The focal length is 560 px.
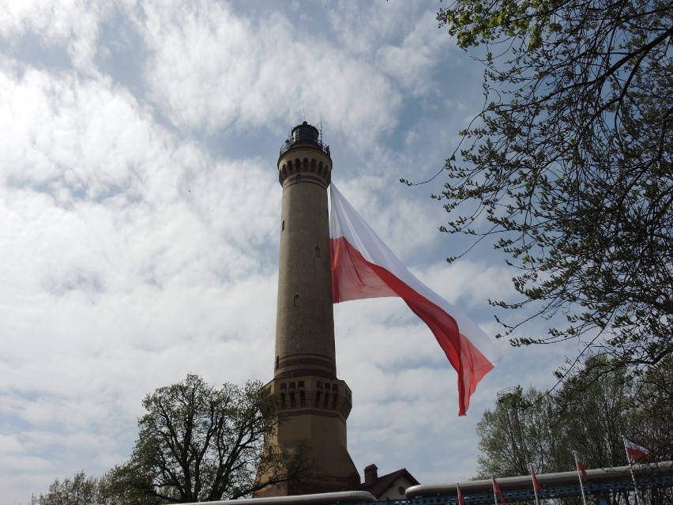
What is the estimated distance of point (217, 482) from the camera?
25.7 metres

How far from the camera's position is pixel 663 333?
8281 mm

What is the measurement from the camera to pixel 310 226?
3938cm

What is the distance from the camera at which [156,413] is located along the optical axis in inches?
1059

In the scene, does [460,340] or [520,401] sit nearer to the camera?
[520,401]

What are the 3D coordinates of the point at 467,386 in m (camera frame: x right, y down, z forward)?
(5.47, 5.59, 23.39)

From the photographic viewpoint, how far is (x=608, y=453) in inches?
1232

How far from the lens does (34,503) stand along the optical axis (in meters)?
47.4

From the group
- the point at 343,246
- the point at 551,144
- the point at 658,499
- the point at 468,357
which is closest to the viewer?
the point at 551,144

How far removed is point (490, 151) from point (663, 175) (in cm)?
248

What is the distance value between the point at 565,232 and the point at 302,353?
28.0 metres

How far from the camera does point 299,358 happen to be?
115 feet

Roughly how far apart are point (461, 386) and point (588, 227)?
16418 mm

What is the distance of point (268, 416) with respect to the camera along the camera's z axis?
28750 millimetres

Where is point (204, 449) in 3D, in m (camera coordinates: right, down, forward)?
(-6.35, 9.43, 26.80)

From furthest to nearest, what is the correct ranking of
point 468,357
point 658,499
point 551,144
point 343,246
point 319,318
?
point 319,318 > point 343,246 > point 468,357 > point 658,499 > point 551,144

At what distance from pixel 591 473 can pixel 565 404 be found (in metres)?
6.07

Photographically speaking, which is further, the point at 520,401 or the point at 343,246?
the point at 343,246

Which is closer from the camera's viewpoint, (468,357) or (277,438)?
(468,357)

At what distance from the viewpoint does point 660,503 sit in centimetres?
1343

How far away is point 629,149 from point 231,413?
23.7m

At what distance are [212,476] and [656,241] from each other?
2327cm

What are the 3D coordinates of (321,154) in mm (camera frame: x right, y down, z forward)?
(-1113, -7463, 42562)
